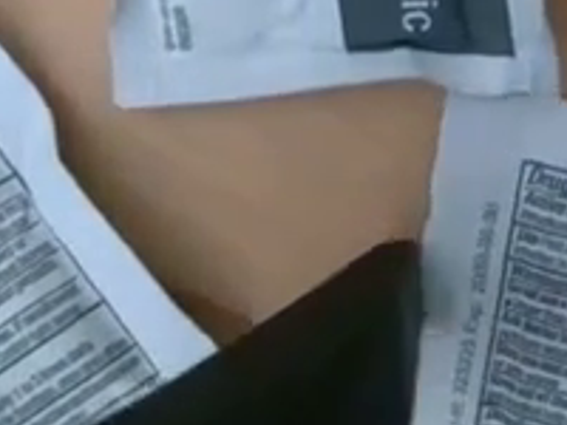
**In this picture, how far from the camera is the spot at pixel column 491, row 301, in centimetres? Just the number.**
10.9

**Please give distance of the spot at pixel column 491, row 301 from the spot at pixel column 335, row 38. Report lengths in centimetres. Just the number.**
3.6

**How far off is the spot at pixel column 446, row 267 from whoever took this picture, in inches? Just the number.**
4.3

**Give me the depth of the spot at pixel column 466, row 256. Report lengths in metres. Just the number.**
0.108

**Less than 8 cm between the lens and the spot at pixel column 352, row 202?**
No.

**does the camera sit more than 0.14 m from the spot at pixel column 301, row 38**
No.

